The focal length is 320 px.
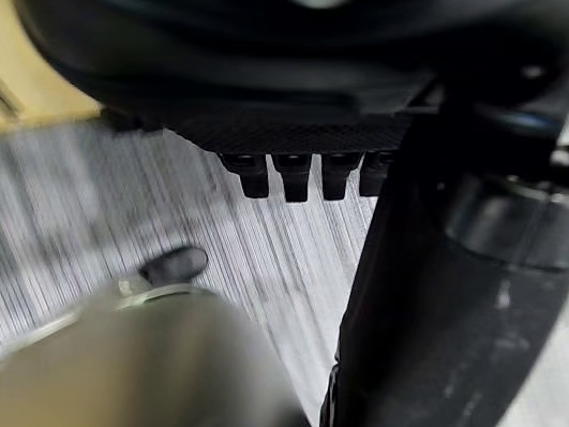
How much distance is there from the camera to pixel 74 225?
21.80 inches

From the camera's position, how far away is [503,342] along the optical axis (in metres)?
0.049

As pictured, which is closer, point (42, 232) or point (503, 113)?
point (503, 113)

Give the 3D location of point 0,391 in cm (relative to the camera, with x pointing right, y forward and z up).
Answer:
(-11.4, 13.6, -7.2)

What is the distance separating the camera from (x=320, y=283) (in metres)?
0.655

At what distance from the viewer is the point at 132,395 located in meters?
0.106

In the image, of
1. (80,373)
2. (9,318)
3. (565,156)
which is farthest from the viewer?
(9,318)

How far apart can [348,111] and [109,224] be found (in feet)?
1.936

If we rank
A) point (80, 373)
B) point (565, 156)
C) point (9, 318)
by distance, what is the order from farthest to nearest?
point (9, 318) → point (80, 373) → point (565, 156)

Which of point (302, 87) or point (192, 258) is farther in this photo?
point (192, 258)

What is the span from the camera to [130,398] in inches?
4.15

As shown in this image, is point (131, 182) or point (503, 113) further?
point (131, 182)

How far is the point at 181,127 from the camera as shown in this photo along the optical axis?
0.073m

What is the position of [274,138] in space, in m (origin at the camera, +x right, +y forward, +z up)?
(-0.002, 0.079, 0.017)

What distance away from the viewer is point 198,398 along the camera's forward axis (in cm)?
11.6

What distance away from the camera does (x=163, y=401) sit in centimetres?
10.0

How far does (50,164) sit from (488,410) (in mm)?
654

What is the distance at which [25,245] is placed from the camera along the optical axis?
534mm

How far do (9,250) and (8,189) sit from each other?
93mm

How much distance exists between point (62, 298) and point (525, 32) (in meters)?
0.641

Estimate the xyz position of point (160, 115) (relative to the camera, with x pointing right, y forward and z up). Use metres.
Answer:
(-0.023, 0.067, 0.018)

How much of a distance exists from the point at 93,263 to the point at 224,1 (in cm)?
60.0
